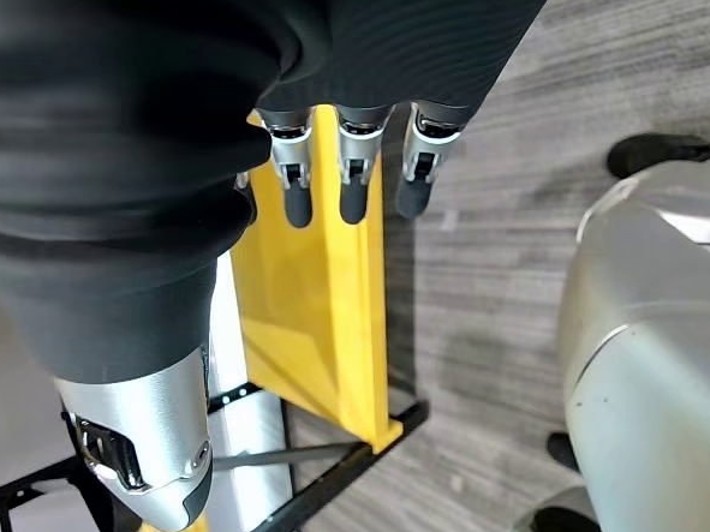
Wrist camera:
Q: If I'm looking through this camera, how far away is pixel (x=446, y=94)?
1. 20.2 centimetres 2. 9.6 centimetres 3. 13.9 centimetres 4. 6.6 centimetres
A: 2
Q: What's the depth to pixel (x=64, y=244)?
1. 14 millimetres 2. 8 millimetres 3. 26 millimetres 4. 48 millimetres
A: 4
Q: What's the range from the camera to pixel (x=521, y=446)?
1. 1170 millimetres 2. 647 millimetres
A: 2
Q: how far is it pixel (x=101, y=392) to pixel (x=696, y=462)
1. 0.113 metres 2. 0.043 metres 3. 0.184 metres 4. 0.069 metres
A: 3
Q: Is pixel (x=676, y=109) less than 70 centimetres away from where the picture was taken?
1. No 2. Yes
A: 2
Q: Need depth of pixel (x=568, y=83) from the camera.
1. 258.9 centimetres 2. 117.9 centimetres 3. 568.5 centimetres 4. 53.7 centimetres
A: 4
